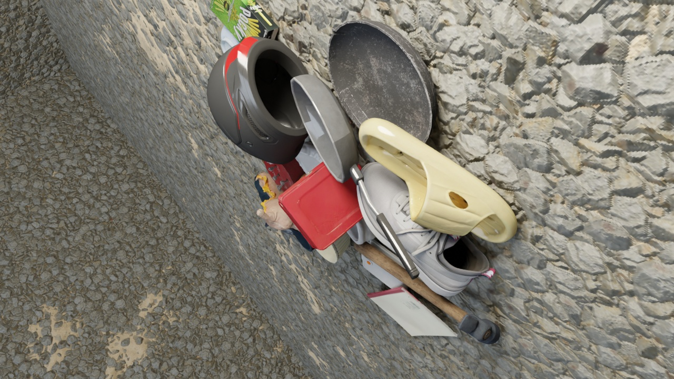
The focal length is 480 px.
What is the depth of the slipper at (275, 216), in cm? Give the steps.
Edges: (265, 172), (308, 250)
Physical size parallel to the image plane: about 24.7 cm
Size in the image = sqrt((308 - 265)^2 + (250 - 172)^2) = 89 px
Depth = focal length * physical size / size in the image = 480 * 24.7 / 89 = 133.2 cm
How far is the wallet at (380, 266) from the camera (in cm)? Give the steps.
Edges: (361, 244), (401, 286)
Physical size parallel to the image plane: about 12.4 cm
Size in the image = sqrt((401 - 361)^2 + (286 - 244)^2) = 58 px
Depth = focal length * physical size / size in the image = 480 * 12.4 / 58 = 102.6 cm
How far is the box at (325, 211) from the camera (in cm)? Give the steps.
Edges: (296, 227), (353, 182)
Physical size parallel to the image plane: about 13.3 cm
Size in the image = sqrt((353 - 296)^2 + (227 - 182)^2) = 73 px
Depth = focal length * physical size / size in the image = 480 * 13.3 / 73 = 87.5 cm
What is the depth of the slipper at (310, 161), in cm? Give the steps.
Edges: (303, 144), (370, 241)
Physical size parallel to the image plane: about 24.0 cm
Size in the image = sqrt((370 - 303)^2 + (241 - 144)^2) = 118 px
Depth = focal length * physical size / size in the image = 480 * 24.0 / 118 = 97.6 cm
